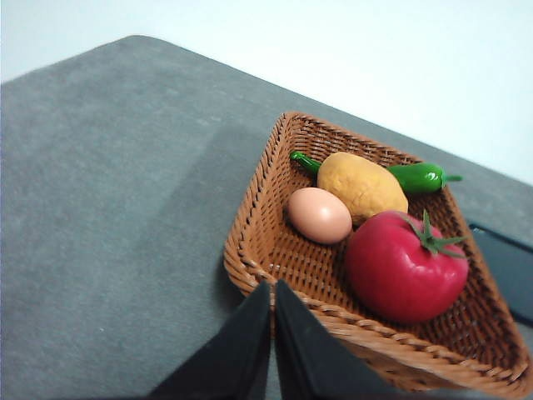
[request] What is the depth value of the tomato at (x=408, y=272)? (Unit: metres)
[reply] 0.246 metres
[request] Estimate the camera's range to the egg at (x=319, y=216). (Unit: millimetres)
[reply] 312 millimetres
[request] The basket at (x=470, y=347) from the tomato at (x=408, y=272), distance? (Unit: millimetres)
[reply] 70 millimetres
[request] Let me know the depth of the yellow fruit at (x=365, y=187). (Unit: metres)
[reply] 0.342 metres
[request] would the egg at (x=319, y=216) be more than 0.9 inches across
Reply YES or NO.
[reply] YES
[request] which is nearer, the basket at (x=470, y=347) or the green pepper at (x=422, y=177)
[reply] the basket
